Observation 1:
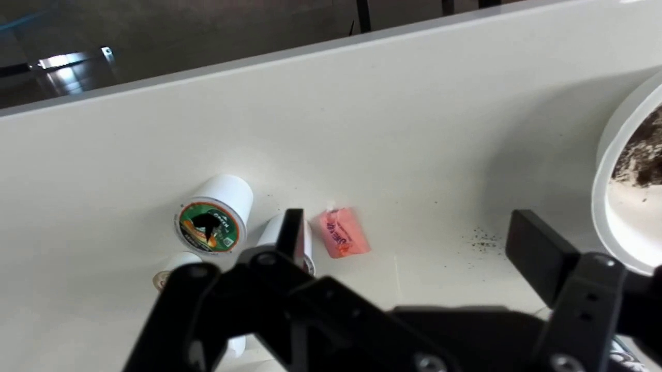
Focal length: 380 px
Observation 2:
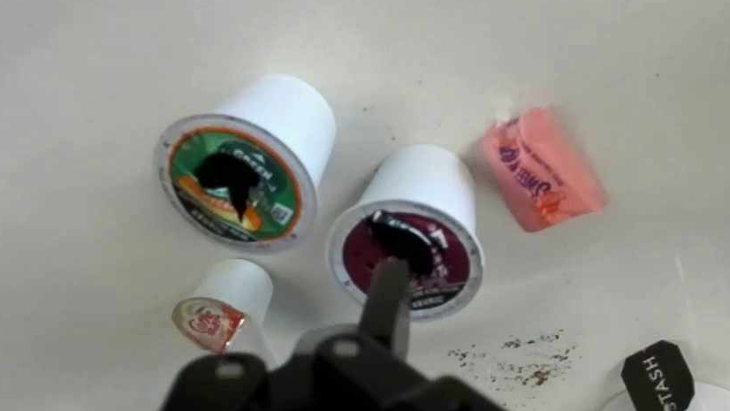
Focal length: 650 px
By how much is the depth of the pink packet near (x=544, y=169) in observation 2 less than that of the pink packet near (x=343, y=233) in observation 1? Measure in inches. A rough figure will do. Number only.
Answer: 3
